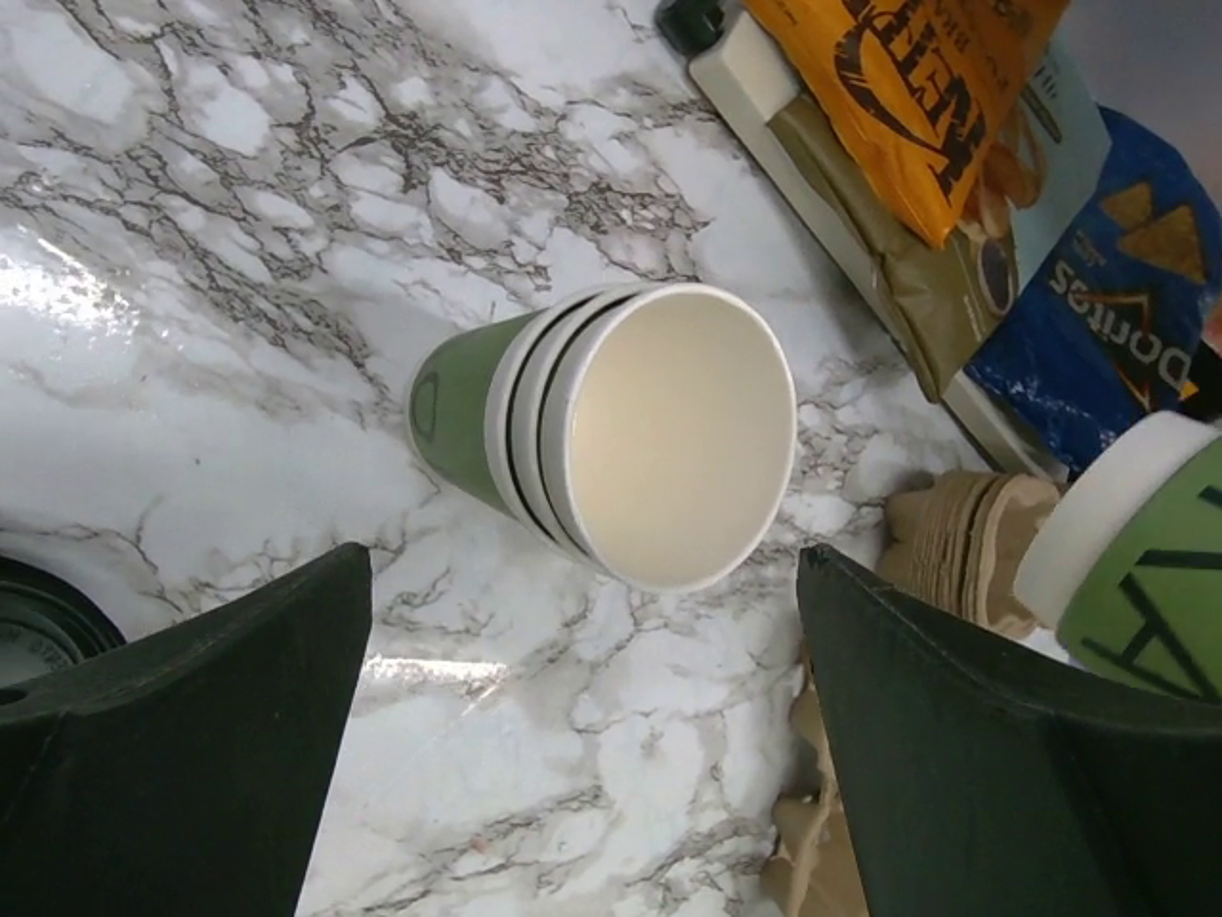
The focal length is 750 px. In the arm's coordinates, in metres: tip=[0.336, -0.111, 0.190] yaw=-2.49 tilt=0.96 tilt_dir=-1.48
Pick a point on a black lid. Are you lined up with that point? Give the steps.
Black lid: at (680, 33)
Where the gripper would land, going straight down: (322, 479)
Offset right in the picture ≈ 0.166 m
Offset up in the picture ≈ 0.201 m
Picture right, in the arm's axes = (cos(yaw), sin(yaw)) = (cos(-2.49), sin(-2.49)) = (-0.795, -0.606)
Picture up, in the arm's axes = (-sin(yaw), cos(yaw)) = (0.606, -0.795)
Move = offset right · picture right + offset up · picture up = 0.166 · (-0.795, -0.606) + 0.201 · (0.606, -0.795) = (-0.010, -0.260) m
New position = tip + move = (0.336, -0.111) + (-0.010, -0.260) = (0.326, -0.371) m
Distance to move = √((-0.010)² + (-0.260)²) = 0.260 m
Lined up (within 0.02 m)? 0.260 ≥ 0.02, so no
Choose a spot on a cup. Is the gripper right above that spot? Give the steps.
Cup: at (669, 430)
Where the gripper would land, going straight down: (322, 479)
Offset right in the picture ≈ 0.071 m
Offset up in the picture ≈ 0.021 m
Picture right, in the arm's axes = (cos(yaw), sin(yaw)) = (cos(-2.49), sin(-2.49)) = (-0.795, -0.606)
Picture up, in the arm's axes = (-sin(yaw), cos(yaw)) = (0.606, -0.795)
Move = offset right · picture right + offset up · picture up = 0.071 · (-0.795, -0.606) + 0.021 · (0.606, -0.795) = (-0.044, -0.060) m
New position = tip + move = (0.336, -0.111) + (-0.044, -0.060) = (0.292, -0.171) m
Distance to move = √((-0.044)² + (-0.060)²) = 0.074 m
Lined up (within 0.02 m)? 0.074 ≥ 0.02, so no
